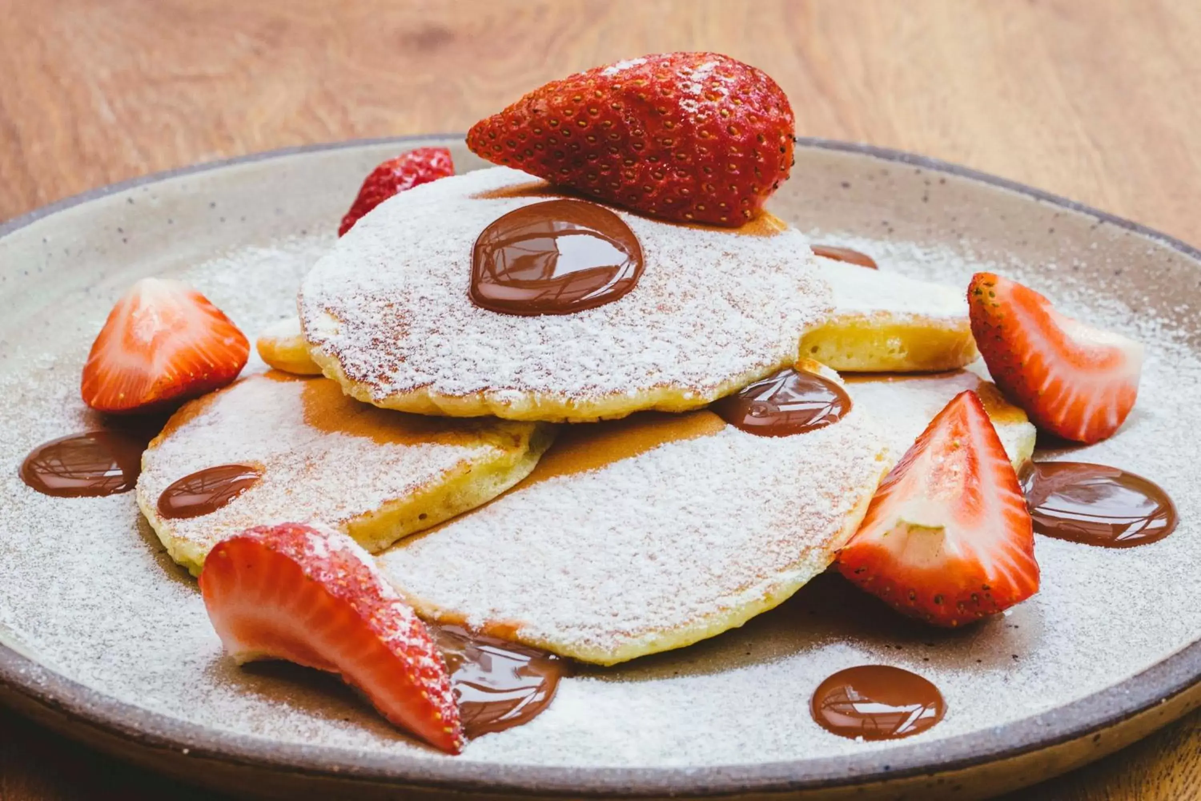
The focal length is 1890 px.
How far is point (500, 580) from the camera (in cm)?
25.0
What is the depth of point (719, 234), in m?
0.29
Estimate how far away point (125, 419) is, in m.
0.30
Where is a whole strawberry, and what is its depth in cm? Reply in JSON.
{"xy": [655, 137], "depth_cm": 28.1}
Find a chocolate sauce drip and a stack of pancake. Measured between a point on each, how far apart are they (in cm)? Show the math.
Chocolate sauce drip: pixel (554, 260), depth ≈ 27.0 cm
Stack of pancake: pixel (575, 425), depth ≈ 27.3 cm
Offset in the image plane ≈ 2.4 cm
Depth offset = 27.3 - 27.0 = 0.3 cm
Total distance = √(offset in the image plane² + depth offset²) = √(2.4² + 0.3²) = 2.4 cm
